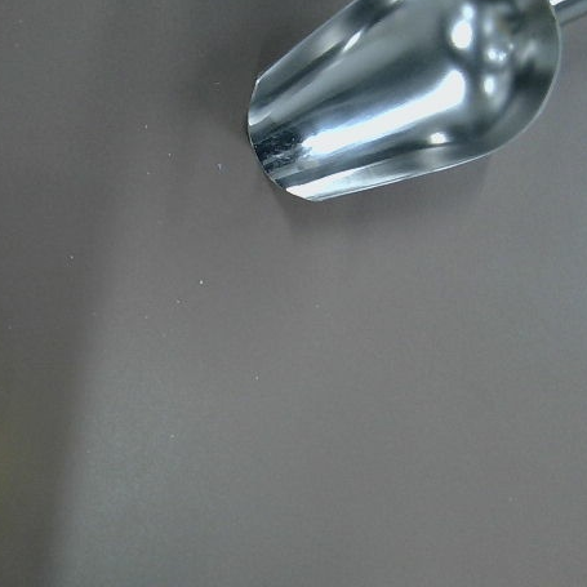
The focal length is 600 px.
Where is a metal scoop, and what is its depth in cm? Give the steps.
Position in the image: (403, 84)
Opposite edges: (247, 114), (560, 33)
Size in the image = sqrt((560 - 247)^2 + (114 - 33)^2) = 323 px
Actual size ≈ 15.0 cm
Depth = focal length * actual size / size in the image = 600 * 15.0 / 323 = 27.9 cm
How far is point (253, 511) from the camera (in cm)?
34.0
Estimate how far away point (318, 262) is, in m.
0.33
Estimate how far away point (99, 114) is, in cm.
31.6
